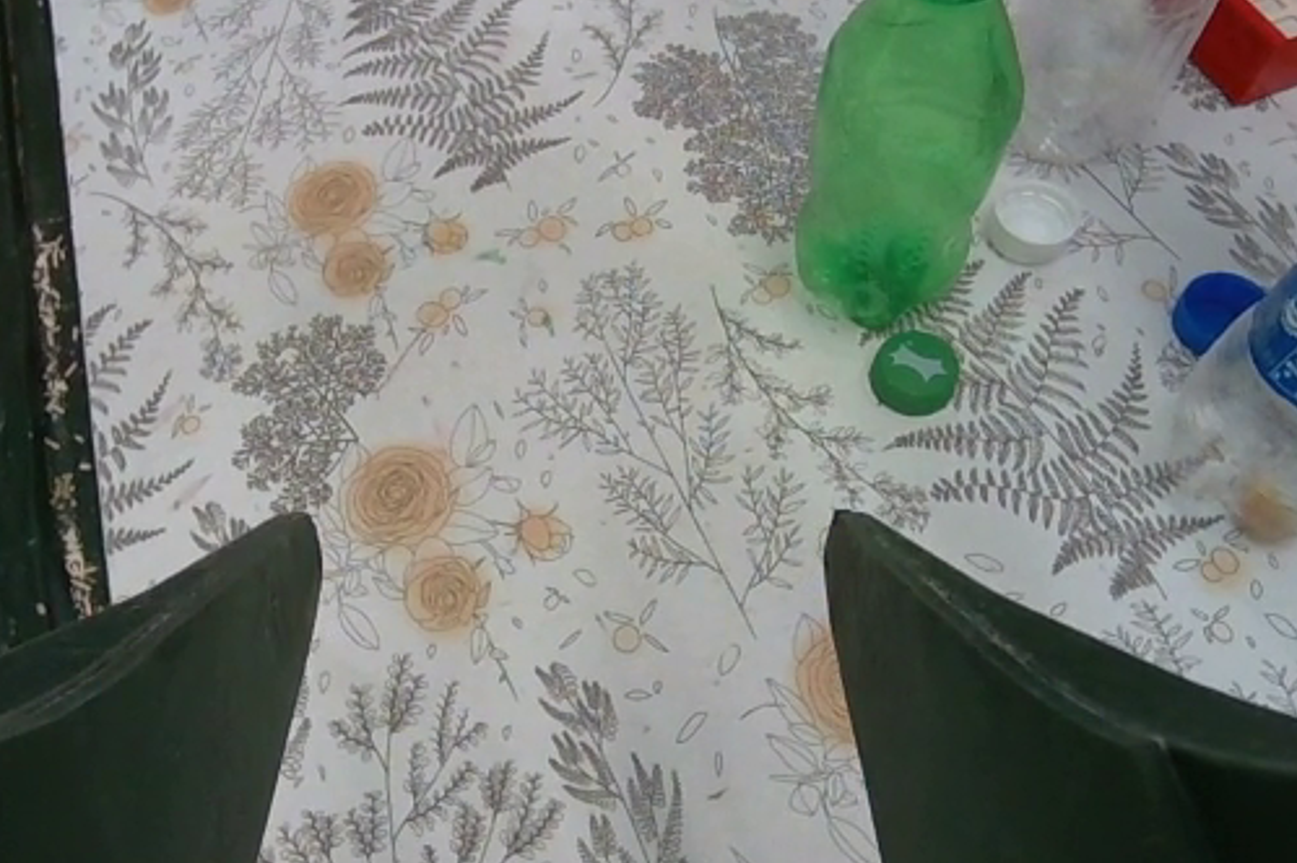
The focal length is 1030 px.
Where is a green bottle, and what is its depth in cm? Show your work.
Position in the image: (911, 94)
Endpoints: (823, 82), (1016, 121)
Size in pixels = √((1016 - 823)² + (121 - 82)²) = 197 px
True size ≈ 5.7 cm
Depth = focal length × true size / size in pixels = 1030 × 5.7 / 197 = 29.8 cm
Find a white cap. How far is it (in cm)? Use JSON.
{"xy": [1030, 224], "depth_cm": 38.6}
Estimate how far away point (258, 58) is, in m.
0.49
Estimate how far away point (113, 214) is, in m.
0.45
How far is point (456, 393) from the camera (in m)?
0.39
